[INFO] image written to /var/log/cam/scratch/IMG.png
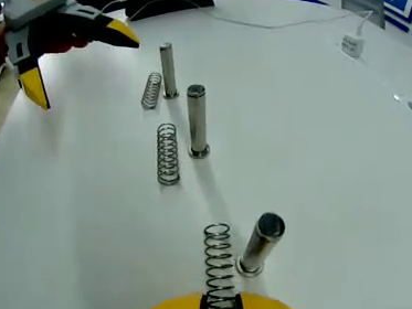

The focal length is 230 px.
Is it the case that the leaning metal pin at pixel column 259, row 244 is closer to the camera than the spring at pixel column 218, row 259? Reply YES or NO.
YES
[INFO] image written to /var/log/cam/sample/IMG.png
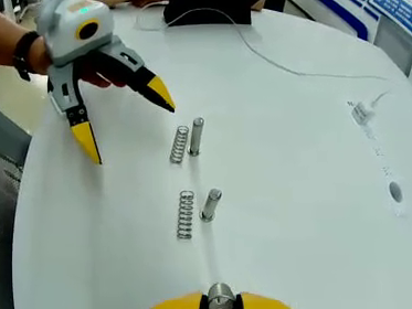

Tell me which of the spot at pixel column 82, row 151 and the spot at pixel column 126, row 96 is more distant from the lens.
the spot at pixel column 126, row 96
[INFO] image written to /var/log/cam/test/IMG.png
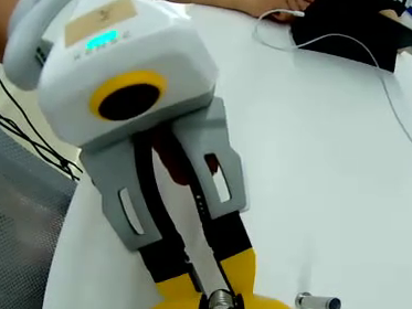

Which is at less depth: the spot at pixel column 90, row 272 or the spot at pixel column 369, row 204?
the spot at pixel column 90, row 272
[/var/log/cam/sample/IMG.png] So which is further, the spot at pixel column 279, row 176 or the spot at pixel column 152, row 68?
the spot at pixel column 152, row 68
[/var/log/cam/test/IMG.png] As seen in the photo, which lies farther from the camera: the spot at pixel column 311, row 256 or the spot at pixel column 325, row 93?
the spot at pixel column 325, row 93
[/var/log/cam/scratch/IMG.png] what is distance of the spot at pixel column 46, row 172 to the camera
~17.4 cm
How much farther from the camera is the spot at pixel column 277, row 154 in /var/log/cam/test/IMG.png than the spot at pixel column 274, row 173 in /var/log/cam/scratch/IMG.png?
7.1 cm
